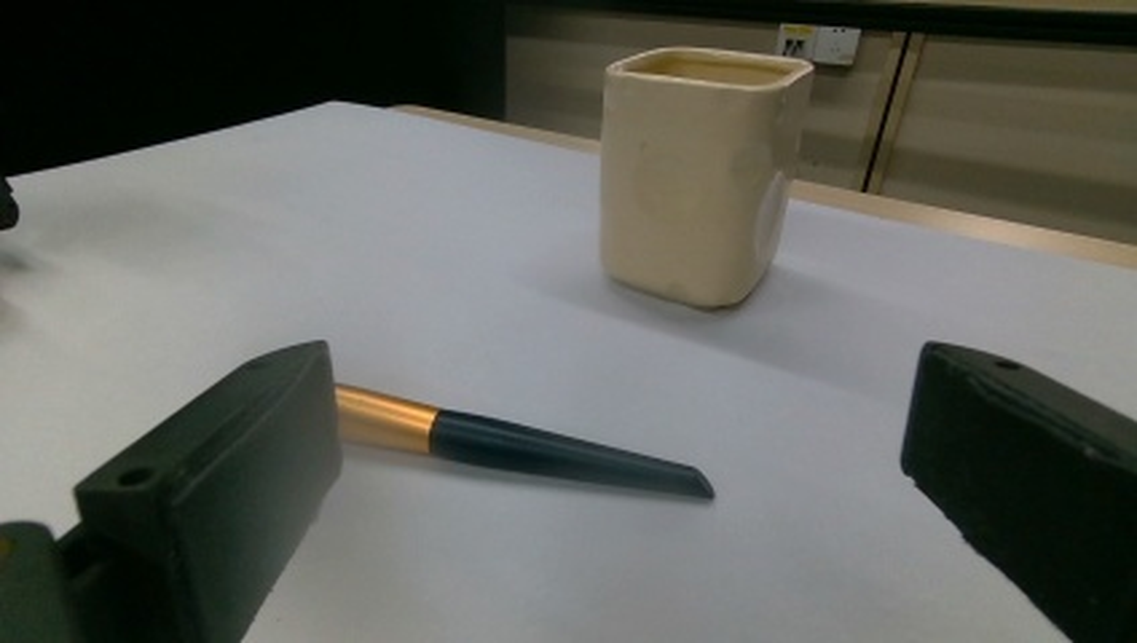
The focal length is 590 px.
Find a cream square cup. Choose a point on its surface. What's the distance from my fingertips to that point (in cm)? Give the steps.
Where the fingertips would meet: at (613, 354), depth ≈ 11.2 cm
Cream square cup: at (703, 172), depth ≈ 24.9 cm
Ahead = object depth - fingertip depth = 24.9 - 11.2 = 13.7 cm
Right of the fingertips ≈ 5.0 cm
Down from the fingertips ≈ -7.0 cm
Distance = √(ahead² + right² + down²) = √(13.7² + 5.0² + (-7.0)²) = 16.2 cm
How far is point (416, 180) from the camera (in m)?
0.448
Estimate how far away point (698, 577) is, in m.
0.171
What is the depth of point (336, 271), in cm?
32.7
